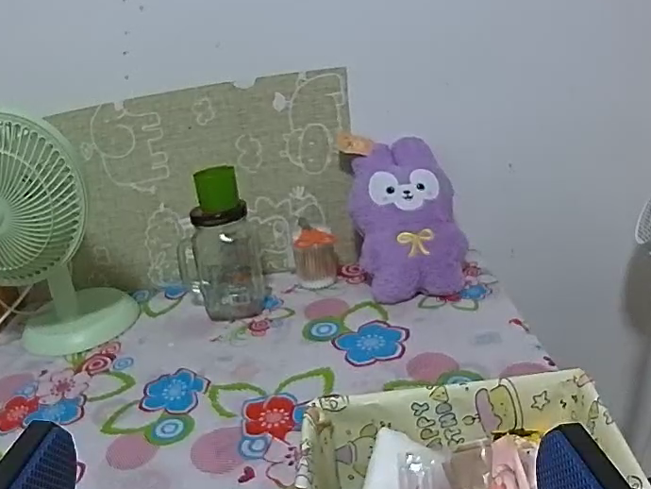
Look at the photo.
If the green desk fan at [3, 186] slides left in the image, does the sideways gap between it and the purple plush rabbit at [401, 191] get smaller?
no
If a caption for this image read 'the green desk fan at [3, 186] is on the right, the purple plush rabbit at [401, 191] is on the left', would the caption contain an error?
yes
